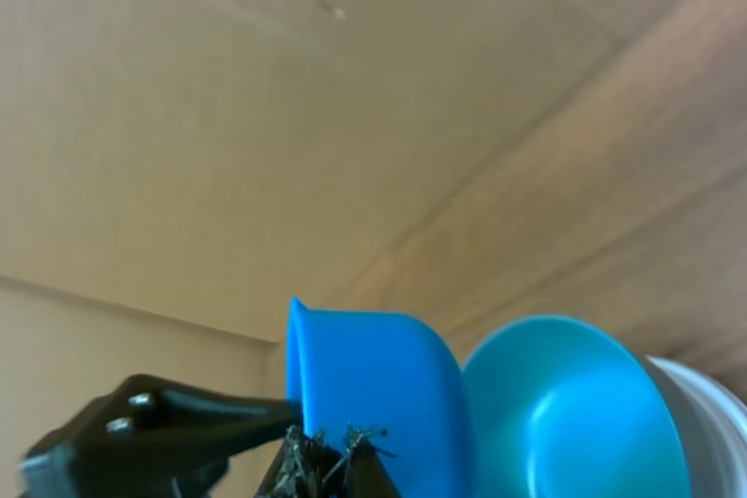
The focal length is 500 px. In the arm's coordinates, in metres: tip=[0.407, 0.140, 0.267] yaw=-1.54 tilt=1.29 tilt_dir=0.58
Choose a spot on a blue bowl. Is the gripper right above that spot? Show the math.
Blue bowl: at (582, 472)
Spot straight below the gripper: right of the image
Error right in the image ≈ -0.128 m
Error up in the image ≈ 0.036 m
Image right, in the arm's axes = (cos(yaw), sin(yaw)) = (cos(-1.54), sin(-1.54)) = (0.031, -1.000)
Image up, in the arm's axes = (-sin(yaw), cos(yaw)) = (1.000, 0.031)
Move = error right × image right + error up × image up = -0.128 × (0.031, -1.000) + 0.036 × (1.000, 0.031) = (0.032, 0.129) m
Goal = tip + move = (0.407, 0.140) + (0.032, 0.129) = (0.439, 0.269) m
Distance to move = √(0.032² + 0.129²) = 0.133 m
Lined up (within 0.02 m)? 0.133 ≥ 0.02, so no
